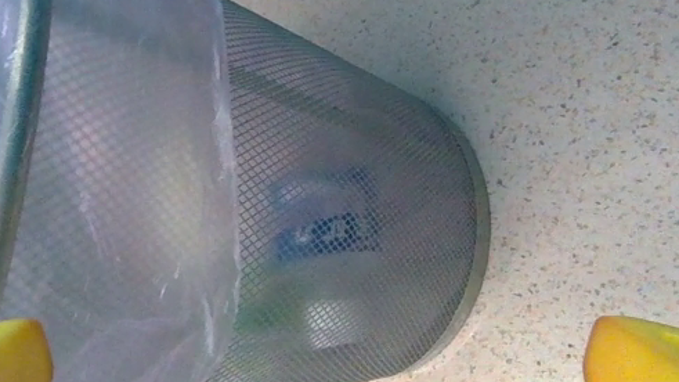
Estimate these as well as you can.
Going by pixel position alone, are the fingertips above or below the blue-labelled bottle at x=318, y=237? Below.
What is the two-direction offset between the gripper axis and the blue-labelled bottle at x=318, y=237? 0.1 inches right, 2.7 inches down.
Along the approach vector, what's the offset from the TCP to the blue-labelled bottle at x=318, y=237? 5.0 inches forward.
